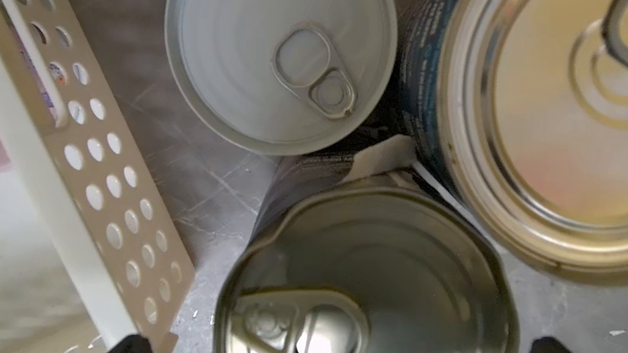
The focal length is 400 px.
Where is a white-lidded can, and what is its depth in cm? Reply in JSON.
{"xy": [282, 31], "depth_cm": 13.3}
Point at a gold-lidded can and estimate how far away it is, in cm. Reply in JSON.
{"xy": [627, 67], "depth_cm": 9.0}
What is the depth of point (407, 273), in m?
0.10
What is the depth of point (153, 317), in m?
0.14
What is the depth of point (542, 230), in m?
0.09
